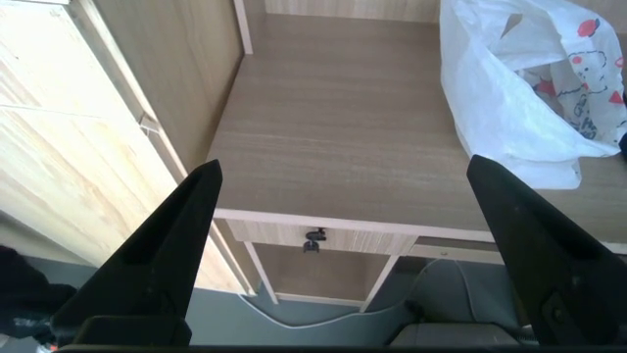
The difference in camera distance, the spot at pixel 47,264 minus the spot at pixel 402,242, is 25 inches.
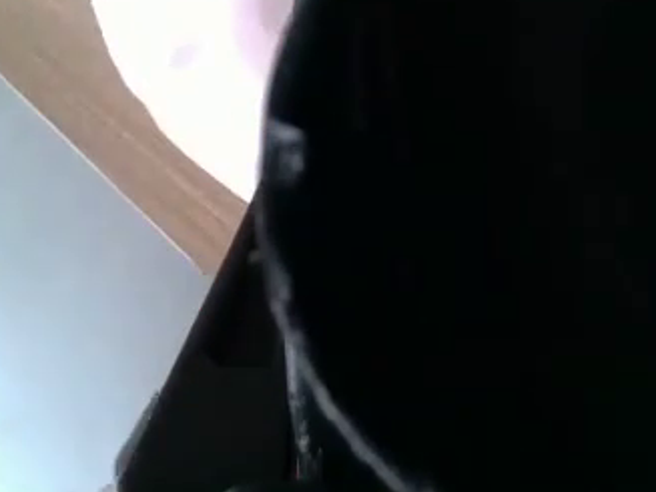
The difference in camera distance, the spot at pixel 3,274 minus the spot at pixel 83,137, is 34 inches.
